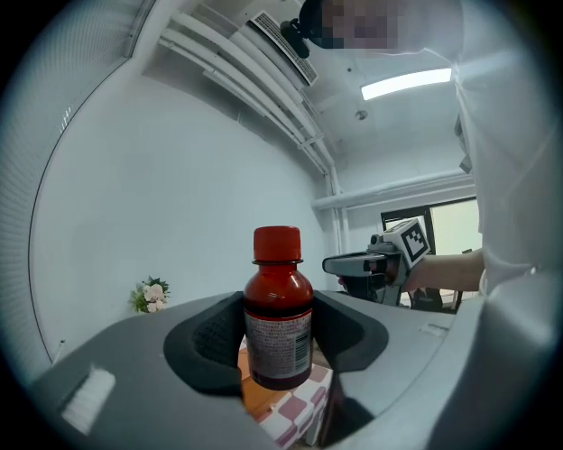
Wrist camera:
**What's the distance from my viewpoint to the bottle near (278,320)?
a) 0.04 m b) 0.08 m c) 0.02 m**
b) 0.08 m

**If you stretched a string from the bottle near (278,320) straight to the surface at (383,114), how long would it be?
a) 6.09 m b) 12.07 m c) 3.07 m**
c) 3.07 m

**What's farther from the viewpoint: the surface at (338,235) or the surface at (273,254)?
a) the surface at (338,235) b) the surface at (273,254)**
a) the surface at (338,235)

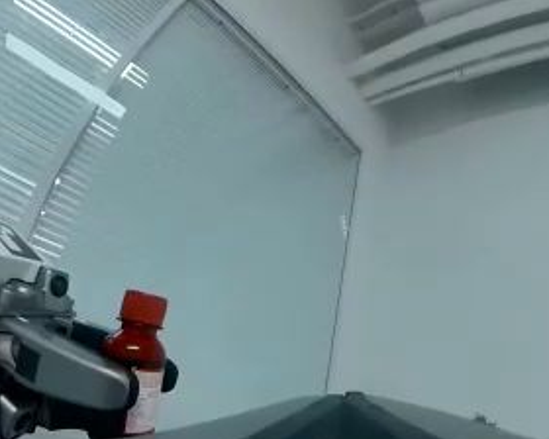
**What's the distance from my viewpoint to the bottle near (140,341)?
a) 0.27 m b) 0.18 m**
b) 0.18 m

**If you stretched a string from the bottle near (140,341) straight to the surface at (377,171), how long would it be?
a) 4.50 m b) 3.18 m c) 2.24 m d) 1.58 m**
d) 1.58 m

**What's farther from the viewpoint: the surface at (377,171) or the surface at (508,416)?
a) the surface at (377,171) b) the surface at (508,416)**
a) the surface at (377,171)

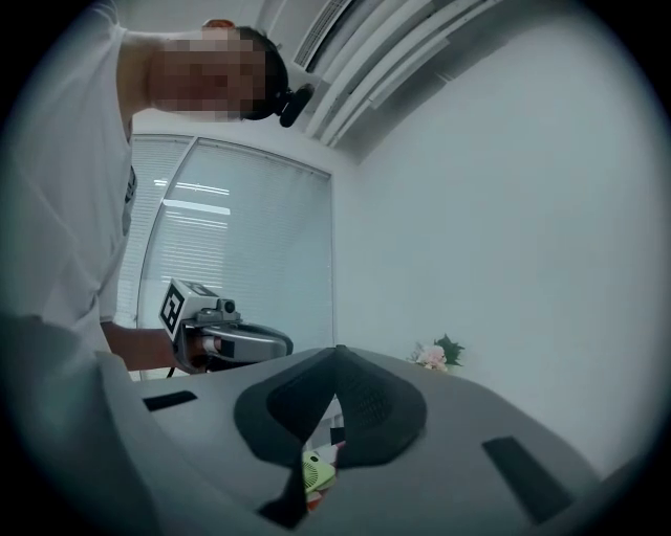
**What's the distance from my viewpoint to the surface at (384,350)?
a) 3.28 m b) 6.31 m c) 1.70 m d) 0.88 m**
d) 0.88 m

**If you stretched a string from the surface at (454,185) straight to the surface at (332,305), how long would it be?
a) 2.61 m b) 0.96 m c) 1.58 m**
b) 0.96 m

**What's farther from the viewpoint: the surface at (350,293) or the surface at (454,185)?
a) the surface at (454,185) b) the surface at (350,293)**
b) the surface at (350,293)

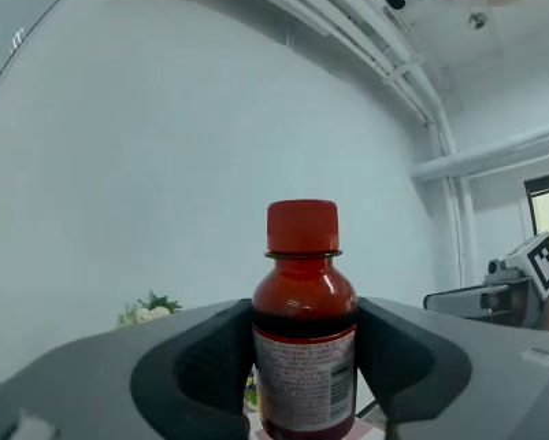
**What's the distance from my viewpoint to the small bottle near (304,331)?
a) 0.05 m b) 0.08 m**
b) 0.08 m

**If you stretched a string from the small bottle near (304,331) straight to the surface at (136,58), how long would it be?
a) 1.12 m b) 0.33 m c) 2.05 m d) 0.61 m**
a) 1.12 m

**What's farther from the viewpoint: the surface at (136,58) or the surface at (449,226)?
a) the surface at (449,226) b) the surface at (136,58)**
a) the surface at (449,226)

